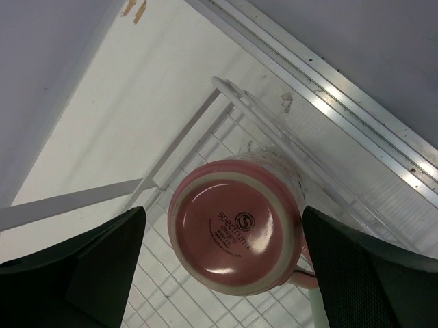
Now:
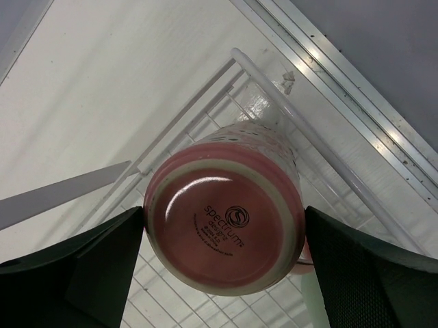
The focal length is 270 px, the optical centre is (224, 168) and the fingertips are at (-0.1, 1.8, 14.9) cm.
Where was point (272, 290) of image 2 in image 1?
[282, 298]
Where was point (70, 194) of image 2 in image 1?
[85, 202]
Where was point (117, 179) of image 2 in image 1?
[134, 190]
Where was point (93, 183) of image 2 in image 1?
[113, 192]
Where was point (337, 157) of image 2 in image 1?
[336, 169]
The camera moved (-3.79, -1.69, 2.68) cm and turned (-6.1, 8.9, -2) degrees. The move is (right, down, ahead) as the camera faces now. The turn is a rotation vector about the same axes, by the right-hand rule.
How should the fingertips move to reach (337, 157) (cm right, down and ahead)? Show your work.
Match in image 1: (336, 169)
Lens distortion: small
With the camera's turn undone = (336, 169) rotated by (6.1, -8.9, 2) degrees = (290, 144)
Parallax in x = 290 - 337 = -47 px
Pixels from centre = 290 - 224 = 66 px
Depth = (focal length * move right - pixels from centre * move ahead) / parallax = (270 * (-3.79) - 66 * 2.68) / (-47) = (-1023.3 - 176.88) / (-47) = -1200.18 / (-47) = 25.5 cm
Right of the camera = (x - centre x) * depth / focal length = (337 - 224) * 25.5 / 270 = 10.7 cm
Down from the camera = (y - centre y) * depth / focal length = (157 - 168) * 25.5 / 270 = -1.0 cm
Offset = (right, down, depth) - fingertips = (10.7, -1.0, 25.5) - (-0.1, 1.8, 14.9) = (10.8, -2.8, 10.6) cm
Between the fingers? no
